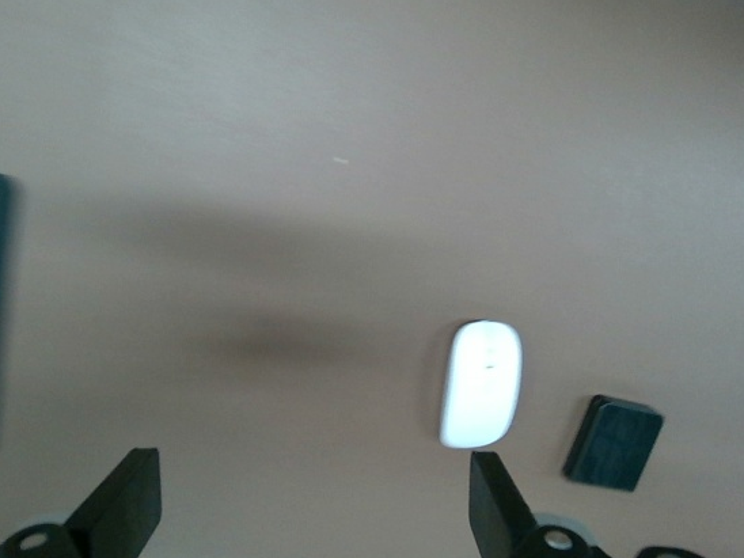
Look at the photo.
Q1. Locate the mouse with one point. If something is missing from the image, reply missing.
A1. (481, 383)

